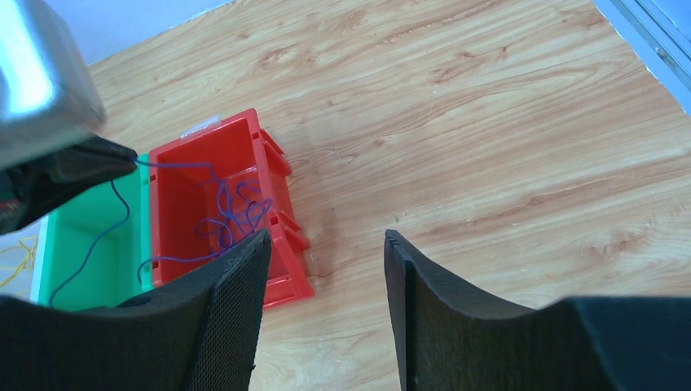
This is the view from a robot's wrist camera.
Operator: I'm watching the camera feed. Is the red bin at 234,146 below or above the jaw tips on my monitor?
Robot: above
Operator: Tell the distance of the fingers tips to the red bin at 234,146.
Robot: approximately 252 millimetres
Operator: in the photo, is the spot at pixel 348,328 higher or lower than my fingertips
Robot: lower
